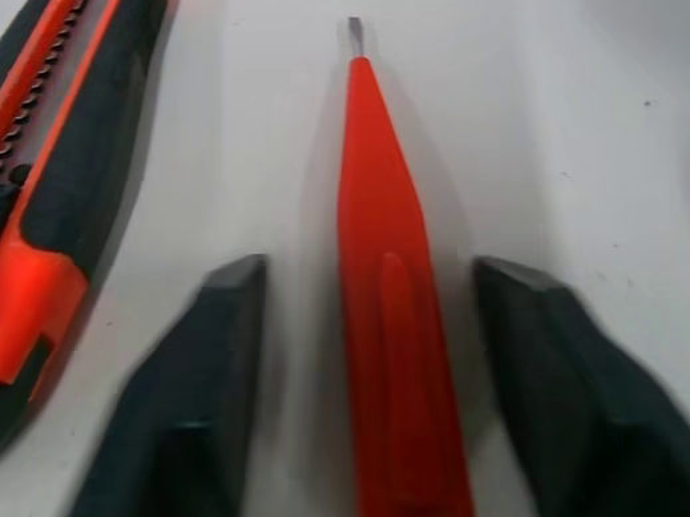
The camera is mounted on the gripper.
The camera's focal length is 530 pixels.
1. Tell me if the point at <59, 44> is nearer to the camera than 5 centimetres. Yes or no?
no
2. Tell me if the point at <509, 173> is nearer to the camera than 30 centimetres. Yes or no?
yes
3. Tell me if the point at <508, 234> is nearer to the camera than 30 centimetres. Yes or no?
yes
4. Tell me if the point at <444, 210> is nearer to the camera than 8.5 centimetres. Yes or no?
no
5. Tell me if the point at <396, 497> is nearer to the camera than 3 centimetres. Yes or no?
no
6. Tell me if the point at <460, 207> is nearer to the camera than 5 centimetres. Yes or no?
no
